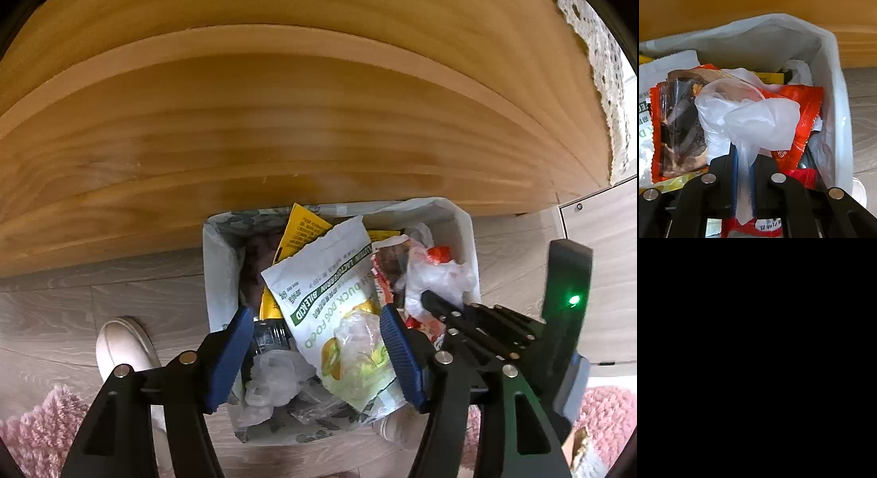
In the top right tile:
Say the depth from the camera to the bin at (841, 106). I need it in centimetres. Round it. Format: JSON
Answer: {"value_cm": 11}
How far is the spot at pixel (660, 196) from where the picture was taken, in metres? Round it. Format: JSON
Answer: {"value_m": 0.07}
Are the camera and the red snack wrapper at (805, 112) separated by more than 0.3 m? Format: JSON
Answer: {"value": false}
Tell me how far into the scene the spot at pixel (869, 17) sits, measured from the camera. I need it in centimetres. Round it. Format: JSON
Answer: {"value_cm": 12}
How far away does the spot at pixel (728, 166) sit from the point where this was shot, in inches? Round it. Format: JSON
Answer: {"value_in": 4}
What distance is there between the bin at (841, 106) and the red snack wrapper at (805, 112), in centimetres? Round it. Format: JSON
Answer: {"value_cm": 3}
